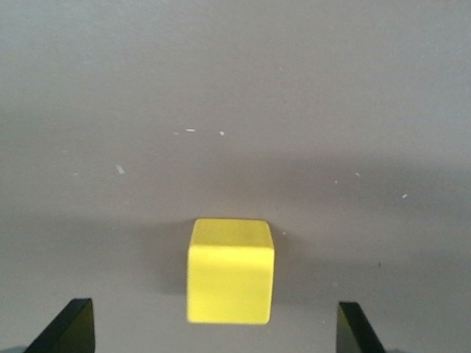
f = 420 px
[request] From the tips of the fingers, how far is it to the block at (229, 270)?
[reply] approximately 75 millimetres
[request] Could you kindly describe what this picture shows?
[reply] A yellow block sits on a speckled grey surface, with the two dark fingers of a gripper visible at the bottom corners.
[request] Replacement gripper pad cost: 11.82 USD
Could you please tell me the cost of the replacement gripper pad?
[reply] 11.82 USD
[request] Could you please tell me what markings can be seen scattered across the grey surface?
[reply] Small pale specks
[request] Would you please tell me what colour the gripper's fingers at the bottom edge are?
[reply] The gripper's fingers are black.
